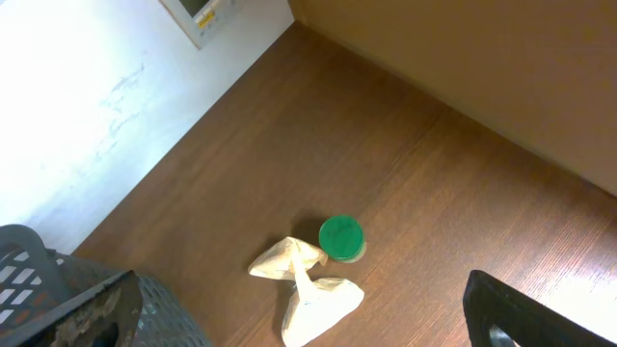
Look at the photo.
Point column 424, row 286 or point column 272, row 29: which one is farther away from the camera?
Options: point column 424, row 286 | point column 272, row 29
point column 272, row 29
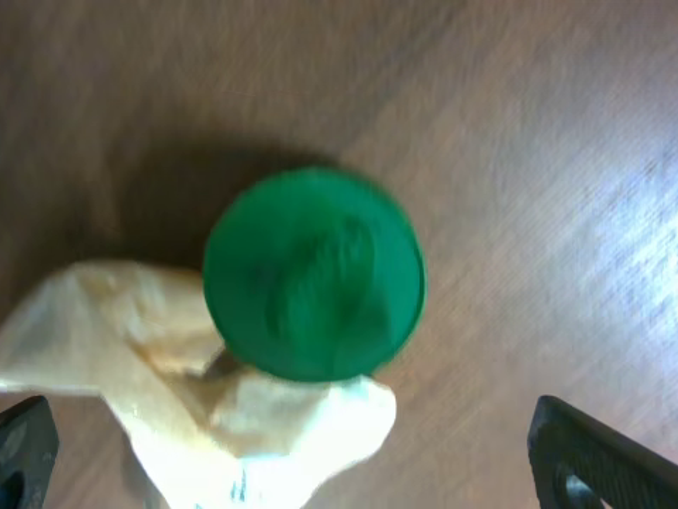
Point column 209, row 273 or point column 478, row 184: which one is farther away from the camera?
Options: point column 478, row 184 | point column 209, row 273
point column 478, row 184
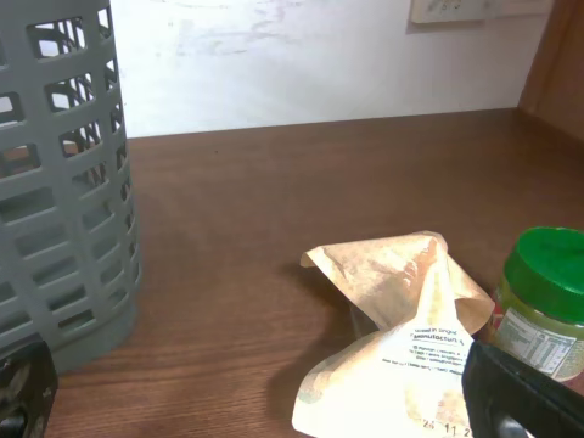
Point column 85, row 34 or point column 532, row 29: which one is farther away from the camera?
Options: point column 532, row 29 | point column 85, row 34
point column 532, row 29
